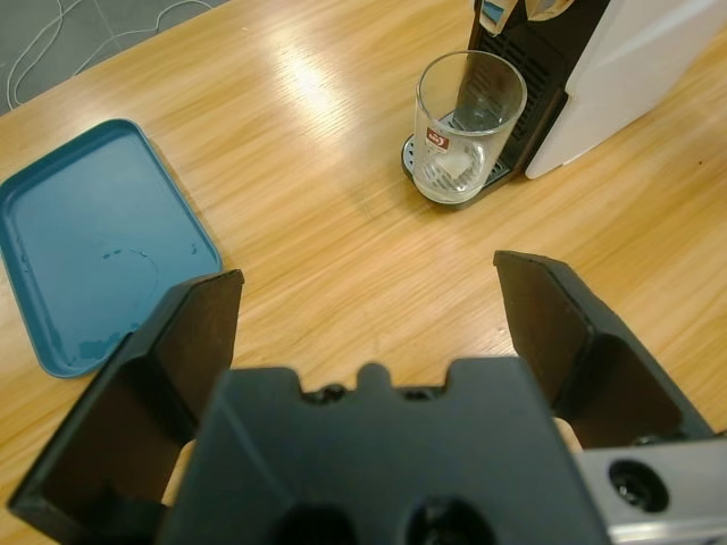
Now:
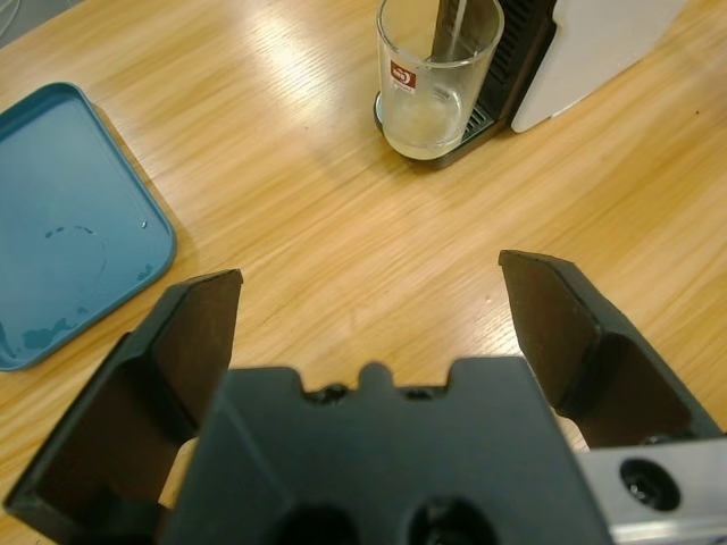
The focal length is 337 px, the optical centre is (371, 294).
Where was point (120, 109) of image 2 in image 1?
[174, 146]
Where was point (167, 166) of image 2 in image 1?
[216, 199]
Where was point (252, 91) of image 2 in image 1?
[293, 134]
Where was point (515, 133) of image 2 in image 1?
[528, 179]
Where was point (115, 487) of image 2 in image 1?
on the gripper
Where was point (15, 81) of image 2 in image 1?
[75, 112]
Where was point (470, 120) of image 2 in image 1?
[491, 172]
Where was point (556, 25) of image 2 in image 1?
[567, 95]
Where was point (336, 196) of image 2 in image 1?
[365, 231]
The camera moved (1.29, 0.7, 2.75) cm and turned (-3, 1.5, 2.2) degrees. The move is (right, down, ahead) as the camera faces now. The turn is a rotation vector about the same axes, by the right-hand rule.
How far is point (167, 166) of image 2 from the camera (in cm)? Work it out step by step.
Same point in image 1: (216, 199)
Lens distortion: small
Without the rotation = (216, 199) rotated by (3, -1.5, -2.2) degrees = (199, 185)
Disparity in x = 199 − 167 = 32 px
Pixels from centre = 199 − 371 = -172 px
Depth = (focal length × move right − pixels from centre × move ahead) ÷ disparity = (337 × 1.29 − (-172) × 2.75) ÷ 32 = (434.73 − (-473)) ÷ 32 = 907.73 ÷ 32 = 28.4 cm
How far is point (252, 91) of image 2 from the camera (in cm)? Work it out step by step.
Same point in image 1: (293, 134)
Lens distortion: small
Without the rotation = (293, 134) rotated by (3, -1.5, -2.2) degrees = (275, 114)
Disparity in x = 275 − 252 = 23 px
Pixels from centre = 275 − 371 = -96 px
Depth = (focal length × move right − pixels from centre × move ahead) ÷ disparity = (337 × 1.29 − (-96) × 2.75) ÷ 23 = (434.73 − (-264)) ÷ 23 = 698.73 ÷ 23 = 30.4 cm
